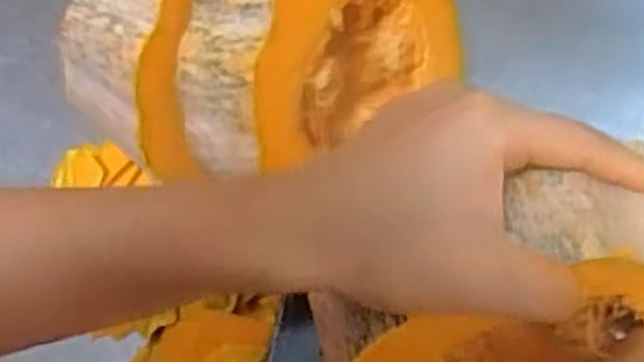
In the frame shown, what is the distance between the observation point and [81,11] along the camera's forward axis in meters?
0.444

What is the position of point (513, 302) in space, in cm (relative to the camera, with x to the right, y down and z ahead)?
(6.1, 3.9, 26.3)

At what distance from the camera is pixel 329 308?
13.24 inches

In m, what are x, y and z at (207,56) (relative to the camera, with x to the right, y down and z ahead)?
(-0.050, -0.056, 0.393)

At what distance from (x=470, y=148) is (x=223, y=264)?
8.6cm

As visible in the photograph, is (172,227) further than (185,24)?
No

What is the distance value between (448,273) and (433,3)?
0.784 ft

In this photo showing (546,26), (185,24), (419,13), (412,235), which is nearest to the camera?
(412,235)

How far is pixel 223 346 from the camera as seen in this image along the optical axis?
0.450 meters

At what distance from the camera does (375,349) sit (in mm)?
303

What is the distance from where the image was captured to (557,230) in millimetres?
280

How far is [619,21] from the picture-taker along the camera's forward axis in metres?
0.534

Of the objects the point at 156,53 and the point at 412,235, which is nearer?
the point at 412,235

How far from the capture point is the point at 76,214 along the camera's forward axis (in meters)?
0.272

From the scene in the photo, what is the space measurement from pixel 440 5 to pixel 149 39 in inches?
6.30

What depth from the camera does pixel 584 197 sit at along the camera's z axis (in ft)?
0.935

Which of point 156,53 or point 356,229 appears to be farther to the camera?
point 156,53

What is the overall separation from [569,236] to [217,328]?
0.759 ft

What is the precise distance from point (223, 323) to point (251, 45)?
0.513ft

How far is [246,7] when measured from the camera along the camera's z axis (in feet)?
1.259

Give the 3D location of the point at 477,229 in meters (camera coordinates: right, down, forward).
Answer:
(0.050, 0.015, 0.265)

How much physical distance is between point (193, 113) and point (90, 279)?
0.147 m

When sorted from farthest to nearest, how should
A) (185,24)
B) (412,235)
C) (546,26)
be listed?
(546,26) → (185,24) → (412,235)
